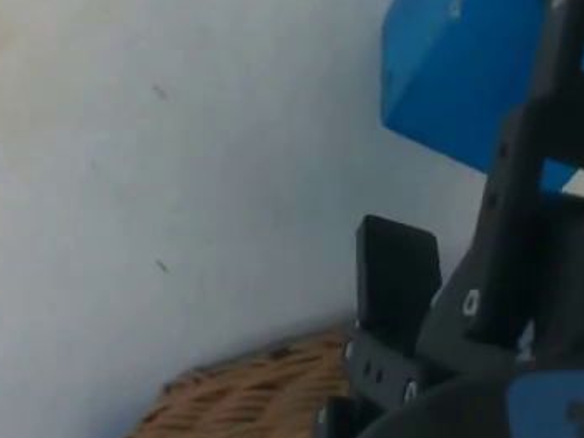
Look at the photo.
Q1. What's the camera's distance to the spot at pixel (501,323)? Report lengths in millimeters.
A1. 149 mm

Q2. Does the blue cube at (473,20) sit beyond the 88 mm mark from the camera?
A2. yep

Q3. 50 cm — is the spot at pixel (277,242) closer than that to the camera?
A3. yep

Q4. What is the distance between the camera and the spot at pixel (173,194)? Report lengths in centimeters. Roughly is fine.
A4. 32 cm

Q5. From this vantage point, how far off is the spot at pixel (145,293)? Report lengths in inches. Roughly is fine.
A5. 14 in

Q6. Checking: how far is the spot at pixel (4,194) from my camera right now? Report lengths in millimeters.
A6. 323 mm

